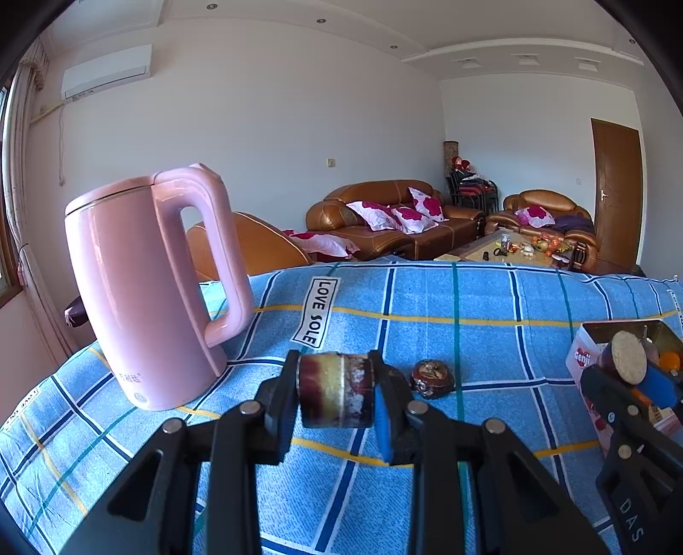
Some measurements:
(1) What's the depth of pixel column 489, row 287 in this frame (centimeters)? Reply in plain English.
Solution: Its depth is about 27 centimeters.
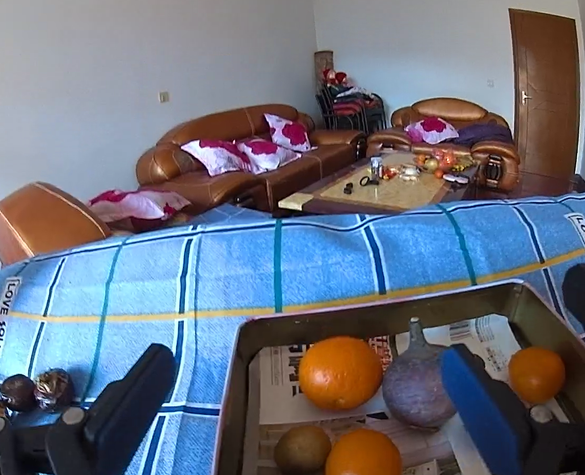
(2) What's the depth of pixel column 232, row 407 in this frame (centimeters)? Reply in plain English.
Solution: Its depth is about 14 centimeters.
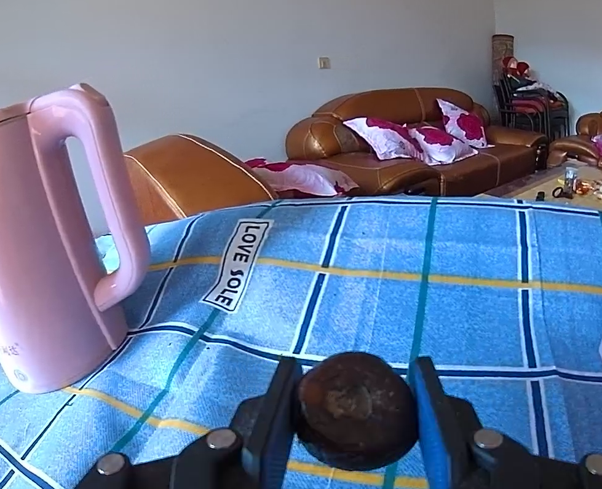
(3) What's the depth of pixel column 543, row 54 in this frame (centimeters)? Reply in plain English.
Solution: Its depth is about 313 centimeters.
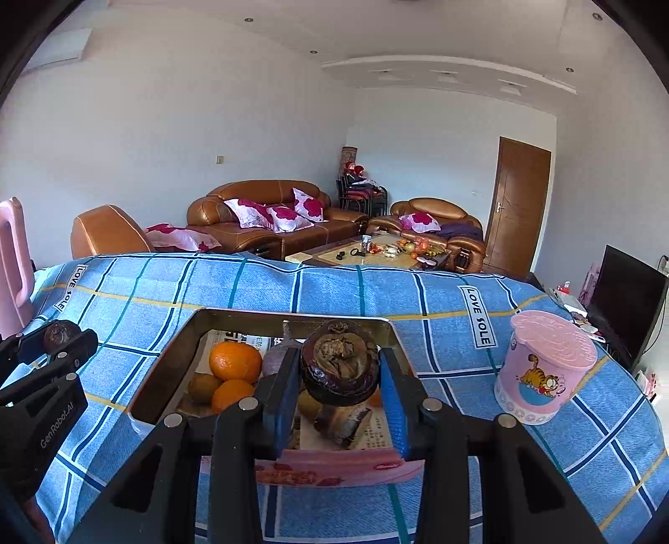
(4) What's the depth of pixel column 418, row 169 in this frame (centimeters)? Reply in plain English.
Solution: Its depth is about 368 centimeters.
